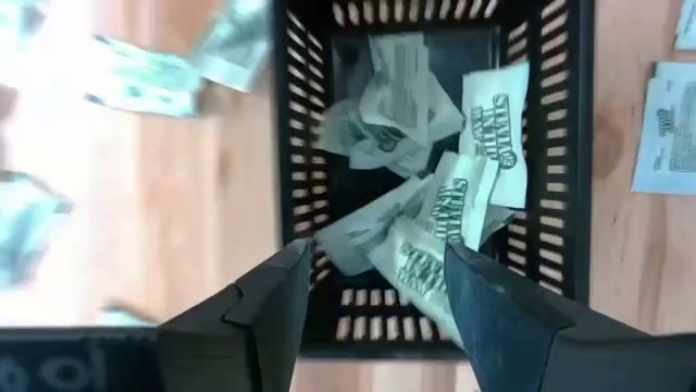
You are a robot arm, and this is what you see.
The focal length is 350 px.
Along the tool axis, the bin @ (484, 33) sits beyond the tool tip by 9.1cm.
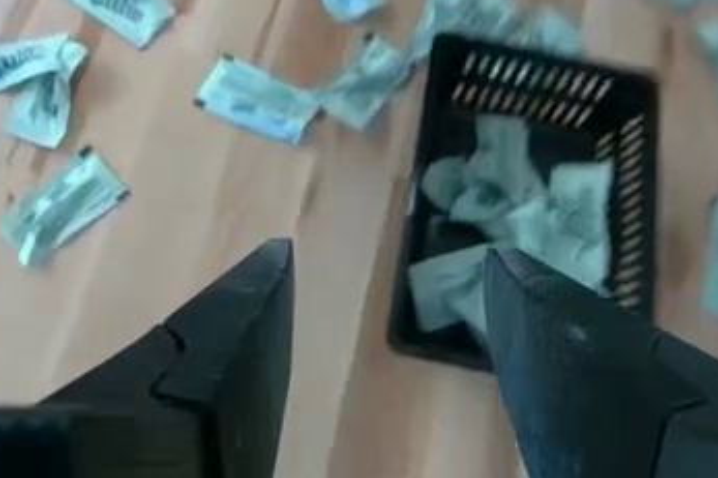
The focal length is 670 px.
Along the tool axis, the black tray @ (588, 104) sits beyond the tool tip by 24.4cm.
